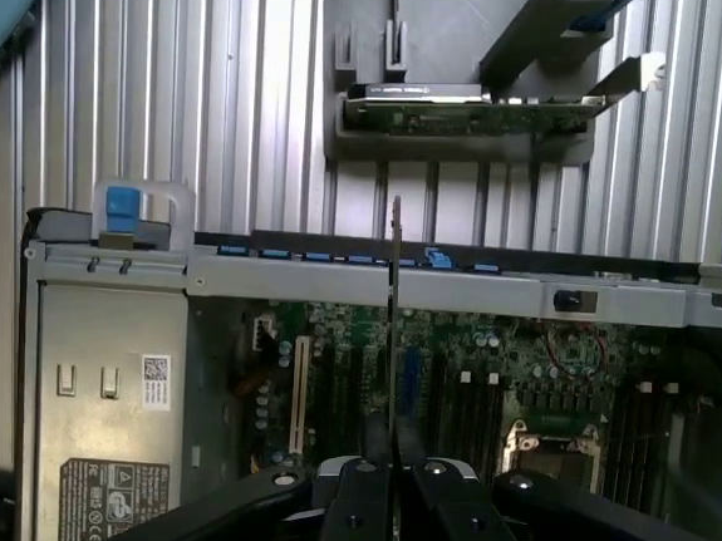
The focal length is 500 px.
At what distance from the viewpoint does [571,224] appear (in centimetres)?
39.2

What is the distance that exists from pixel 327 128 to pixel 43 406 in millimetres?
263

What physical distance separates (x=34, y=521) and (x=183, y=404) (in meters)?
0.088

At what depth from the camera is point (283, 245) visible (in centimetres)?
36.5

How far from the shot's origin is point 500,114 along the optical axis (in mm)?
320

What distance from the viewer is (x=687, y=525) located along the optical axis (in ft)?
1.193

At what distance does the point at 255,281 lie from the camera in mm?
214

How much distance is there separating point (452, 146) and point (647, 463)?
0.290m

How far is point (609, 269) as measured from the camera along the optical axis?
374 mm

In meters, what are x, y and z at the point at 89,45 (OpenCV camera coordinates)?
(-0.204, -0.169, 0.369)

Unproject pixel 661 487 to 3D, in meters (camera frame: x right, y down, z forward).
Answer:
(0.236, 0.171, 0.386)

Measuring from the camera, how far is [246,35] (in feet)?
1.226

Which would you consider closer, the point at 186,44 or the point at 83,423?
the point at 83,423

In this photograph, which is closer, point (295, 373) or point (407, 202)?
point (295, 373)

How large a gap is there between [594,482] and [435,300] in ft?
0.890

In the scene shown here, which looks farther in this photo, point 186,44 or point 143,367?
point 186,44

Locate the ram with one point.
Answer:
(397, 308)

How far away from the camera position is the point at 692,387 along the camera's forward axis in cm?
36.6
